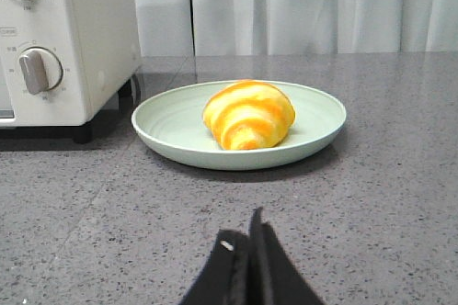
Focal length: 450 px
Hey, is the bread at column 250, row 115 within 11 cm of your fingertips right now? True or false?

false

